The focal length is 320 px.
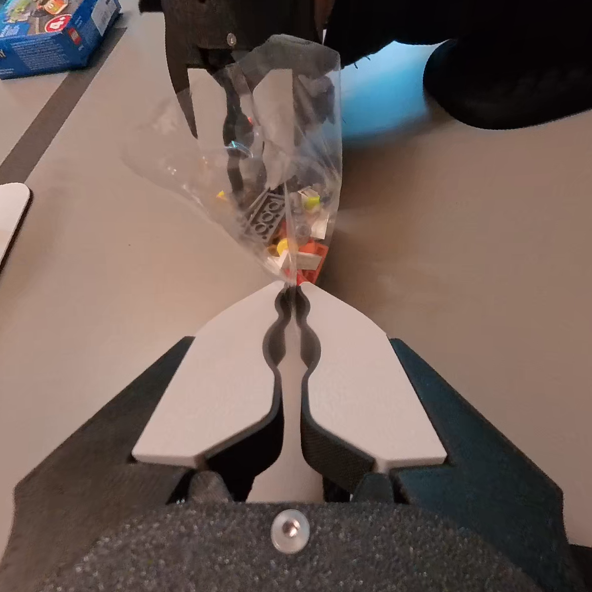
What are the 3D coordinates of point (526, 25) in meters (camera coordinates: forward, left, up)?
(0.249, -0.172, 0.200)

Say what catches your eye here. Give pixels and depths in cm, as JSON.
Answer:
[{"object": "grey studded plate", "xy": [264, 215], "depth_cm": 15.5}, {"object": "blue box", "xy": [48, 28], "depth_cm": 41.7}, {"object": "beige table", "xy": [494, 257], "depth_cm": 21.0}]

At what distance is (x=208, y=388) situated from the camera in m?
0.077

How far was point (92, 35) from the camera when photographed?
454mm

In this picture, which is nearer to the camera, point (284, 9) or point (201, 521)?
point (201, 521)

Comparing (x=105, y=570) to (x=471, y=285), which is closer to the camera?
(x=105, y=570)

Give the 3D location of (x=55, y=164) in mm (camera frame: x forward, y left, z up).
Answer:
(341, 248, 134)

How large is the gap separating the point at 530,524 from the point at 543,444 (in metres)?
0.135

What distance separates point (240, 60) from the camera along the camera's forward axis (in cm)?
19.3

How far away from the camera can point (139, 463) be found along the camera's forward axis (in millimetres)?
61

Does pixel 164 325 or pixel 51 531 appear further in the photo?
pixel 164 325

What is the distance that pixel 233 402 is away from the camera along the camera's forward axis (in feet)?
0.241

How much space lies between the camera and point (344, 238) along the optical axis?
236 millimetres

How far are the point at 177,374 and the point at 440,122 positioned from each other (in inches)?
11.91

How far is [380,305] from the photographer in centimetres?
20.5

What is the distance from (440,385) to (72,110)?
498 millimetres

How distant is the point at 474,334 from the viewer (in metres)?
0.186

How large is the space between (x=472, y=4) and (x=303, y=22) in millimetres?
143
